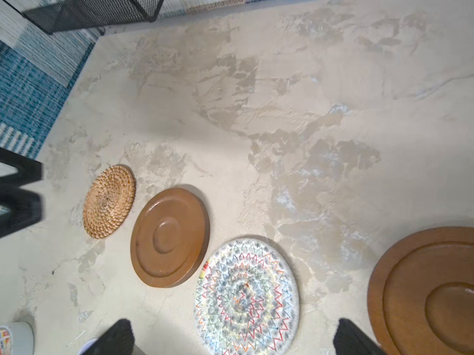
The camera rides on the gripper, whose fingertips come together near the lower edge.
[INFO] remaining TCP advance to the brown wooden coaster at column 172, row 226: 17.5 centimetres
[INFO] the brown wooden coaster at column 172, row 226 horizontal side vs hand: left
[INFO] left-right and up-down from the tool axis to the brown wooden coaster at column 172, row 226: left 7.6 centimetres, down 5.9 centimetres
